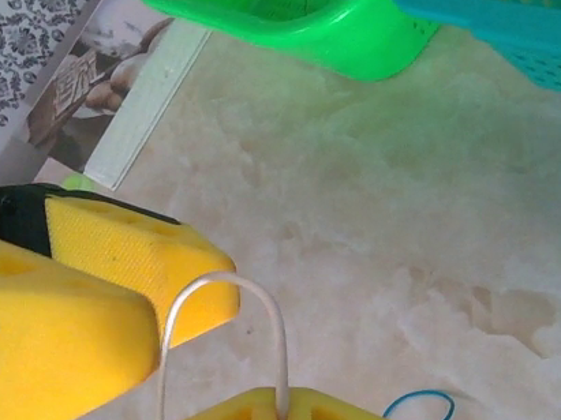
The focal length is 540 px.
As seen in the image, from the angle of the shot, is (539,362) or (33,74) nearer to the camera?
(539,362)

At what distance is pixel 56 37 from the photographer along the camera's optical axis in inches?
24.71

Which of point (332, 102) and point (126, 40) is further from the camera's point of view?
point (126, 40)

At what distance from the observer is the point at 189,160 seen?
44.8 cm

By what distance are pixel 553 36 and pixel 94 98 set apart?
419 mm

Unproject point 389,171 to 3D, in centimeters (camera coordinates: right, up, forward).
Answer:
(6.6, 2.4, 32.8)

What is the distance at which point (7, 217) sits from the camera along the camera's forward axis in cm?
15.5

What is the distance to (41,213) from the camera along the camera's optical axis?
15.1 centimetres

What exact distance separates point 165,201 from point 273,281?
0.143m

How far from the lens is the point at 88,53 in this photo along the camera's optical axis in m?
0.555

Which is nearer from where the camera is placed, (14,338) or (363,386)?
(14,338)

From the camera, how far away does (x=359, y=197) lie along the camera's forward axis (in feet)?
1.093

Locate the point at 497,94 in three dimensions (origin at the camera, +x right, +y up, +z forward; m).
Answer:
(0.124, 0.066, 0.308)

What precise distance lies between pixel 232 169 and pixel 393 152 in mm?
132

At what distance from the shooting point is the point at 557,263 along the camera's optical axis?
9.91 inches

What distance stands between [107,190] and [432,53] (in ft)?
1.022

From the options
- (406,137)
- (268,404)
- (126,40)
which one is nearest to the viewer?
(268,404)

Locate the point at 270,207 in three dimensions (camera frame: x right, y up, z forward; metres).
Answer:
(-0.007, 0.001, 0.372)

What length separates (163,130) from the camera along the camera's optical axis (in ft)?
1.601

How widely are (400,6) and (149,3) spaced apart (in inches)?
9.14

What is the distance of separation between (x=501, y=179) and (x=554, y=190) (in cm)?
2.7

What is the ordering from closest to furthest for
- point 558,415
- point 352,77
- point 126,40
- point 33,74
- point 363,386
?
point 558,415 < point 363,386 < point 352,77 < point 126,40 < point 33,74

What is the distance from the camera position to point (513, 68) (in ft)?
1.011
